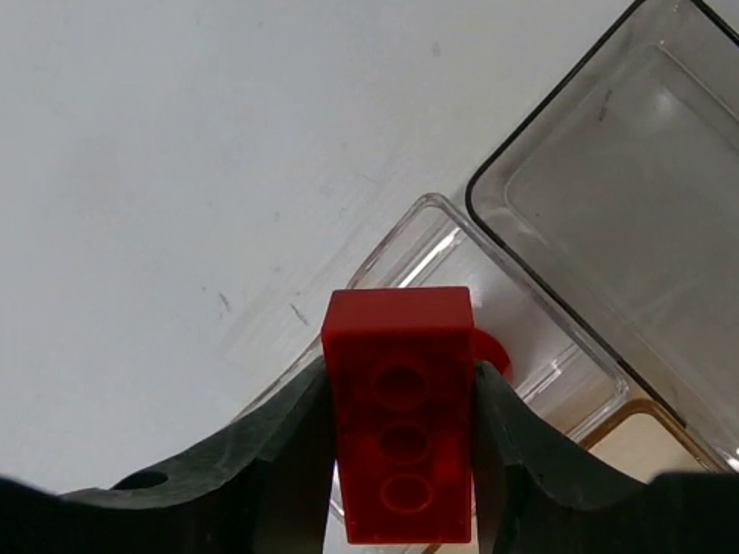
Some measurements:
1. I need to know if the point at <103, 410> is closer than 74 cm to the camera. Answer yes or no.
Yes
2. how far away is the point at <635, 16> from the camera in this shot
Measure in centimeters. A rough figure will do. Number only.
20
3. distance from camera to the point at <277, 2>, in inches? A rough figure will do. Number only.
10
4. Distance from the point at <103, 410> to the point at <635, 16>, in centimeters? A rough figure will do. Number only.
30
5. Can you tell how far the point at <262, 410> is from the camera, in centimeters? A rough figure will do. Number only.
11
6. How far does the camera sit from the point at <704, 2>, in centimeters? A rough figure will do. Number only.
19
